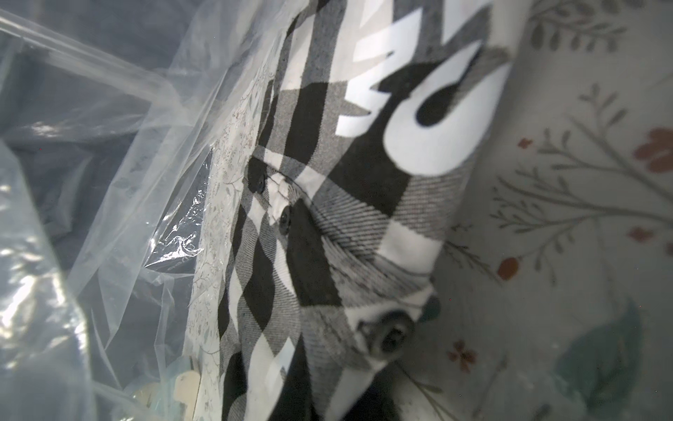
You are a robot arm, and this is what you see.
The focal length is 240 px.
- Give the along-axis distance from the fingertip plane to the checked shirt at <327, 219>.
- 0.7 inches
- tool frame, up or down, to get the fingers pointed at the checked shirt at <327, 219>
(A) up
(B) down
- A
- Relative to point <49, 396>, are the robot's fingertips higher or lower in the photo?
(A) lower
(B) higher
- B
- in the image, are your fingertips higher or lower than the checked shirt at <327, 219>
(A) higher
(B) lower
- B
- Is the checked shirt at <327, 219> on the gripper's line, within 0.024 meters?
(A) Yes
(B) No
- B
